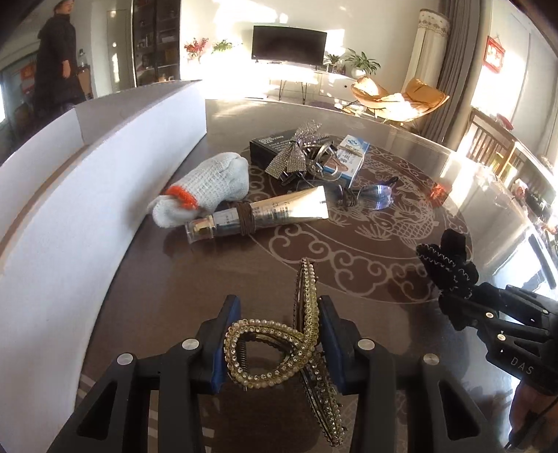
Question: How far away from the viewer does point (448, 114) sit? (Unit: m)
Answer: 1.836

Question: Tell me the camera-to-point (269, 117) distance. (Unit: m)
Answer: 0.434

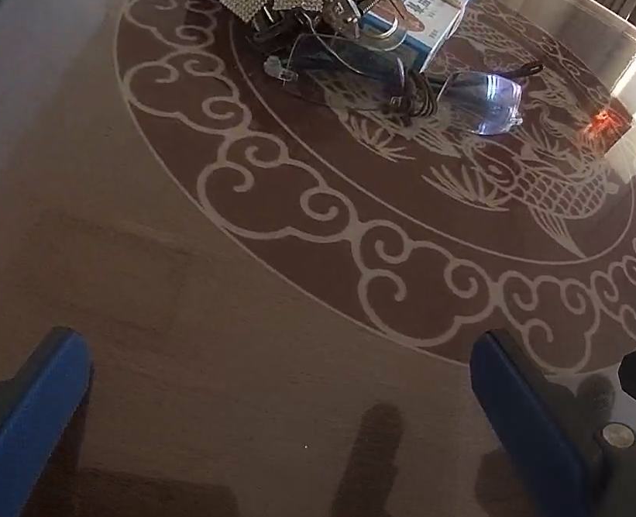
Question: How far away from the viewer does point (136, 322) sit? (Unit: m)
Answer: 0.145

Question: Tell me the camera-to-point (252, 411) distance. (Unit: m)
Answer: 0.142

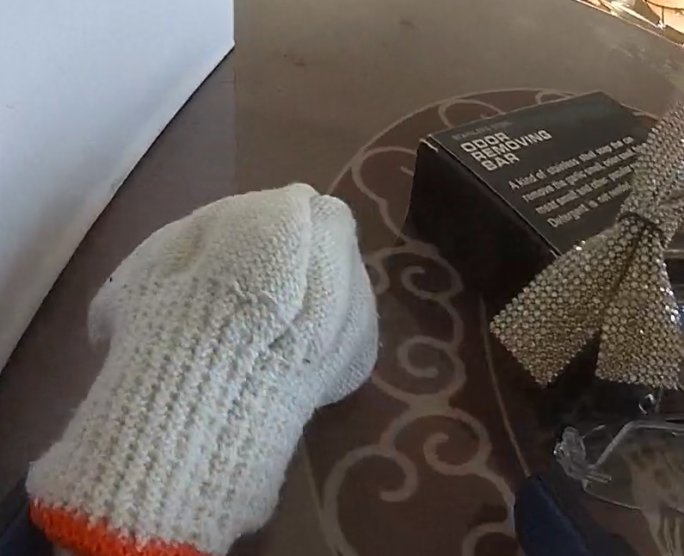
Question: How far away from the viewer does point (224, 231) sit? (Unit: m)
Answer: 0.106

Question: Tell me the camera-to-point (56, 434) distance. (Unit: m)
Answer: 0.112

